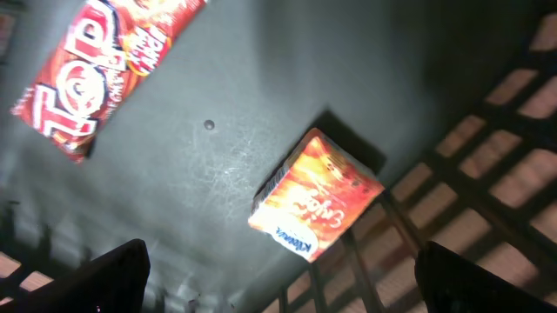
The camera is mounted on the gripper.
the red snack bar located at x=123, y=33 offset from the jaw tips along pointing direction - 3.6 in.
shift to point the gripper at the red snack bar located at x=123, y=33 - Left 3.3 in, up 2.6 in.
